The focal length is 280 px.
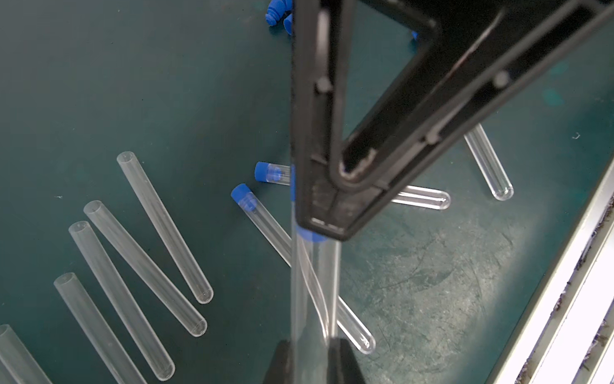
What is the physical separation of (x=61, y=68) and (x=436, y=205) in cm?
39.5

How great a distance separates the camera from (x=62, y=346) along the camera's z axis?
0.232 m

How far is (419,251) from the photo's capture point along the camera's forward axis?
0.216 metres

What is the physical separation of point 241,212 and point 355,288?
112mm

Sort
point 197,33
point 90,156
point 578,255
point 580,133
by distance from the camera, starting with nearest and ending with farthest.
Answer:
point 578,255 < point 580,133 < point 90,156 < point 197,33

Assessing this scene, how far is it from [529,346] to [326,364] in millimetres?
201

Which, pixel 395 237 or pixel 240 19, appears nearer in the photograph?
pixel 395 237

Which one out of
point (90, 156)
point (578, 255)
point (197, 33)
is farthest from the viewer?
point (197, 33)

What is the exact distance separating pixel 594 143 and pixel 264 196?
0.884 feet

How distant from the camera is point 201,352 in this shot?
217mm

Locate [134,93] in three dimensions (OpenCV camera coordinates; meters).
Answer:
(-0.172, -0.091, 0.285)

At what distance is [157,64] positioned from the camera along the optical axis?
29.1cm

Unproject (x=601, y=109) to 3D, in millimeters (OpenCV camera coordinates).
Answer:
(240, -62, 224)

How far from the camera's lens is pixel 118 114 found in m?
0.281

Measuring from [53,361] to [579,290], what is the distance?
414 millimetres

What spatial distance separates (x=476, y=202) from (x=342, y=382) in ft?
0.662

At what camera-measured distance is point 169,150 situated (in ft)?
0.867

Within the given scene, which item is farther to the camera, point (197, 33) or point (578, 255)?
point (197, 33)

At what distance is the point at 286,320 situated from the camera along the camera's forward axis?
214 mm

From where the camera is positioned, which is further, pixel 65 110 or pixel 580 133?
pixel 65 110

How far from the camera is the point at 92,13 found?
31.8cm

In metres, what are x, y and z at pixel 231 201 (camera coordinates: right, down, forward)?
(-0.065, 0.008, 0.245)

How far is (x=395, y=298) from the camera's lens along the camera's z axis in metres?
0.210
